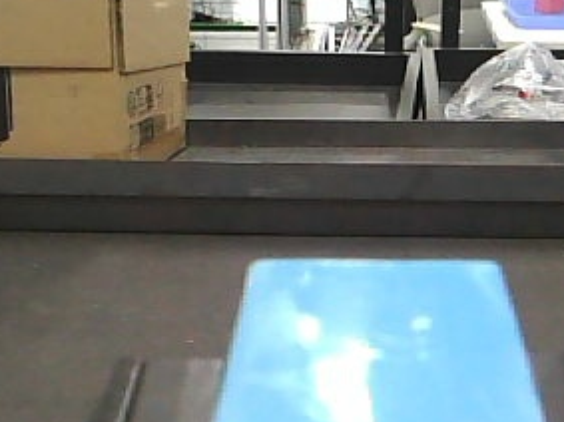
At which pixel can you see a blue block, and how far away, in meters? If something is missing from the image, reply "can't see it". (381,383), 0.089 meters
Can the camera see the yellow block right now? No
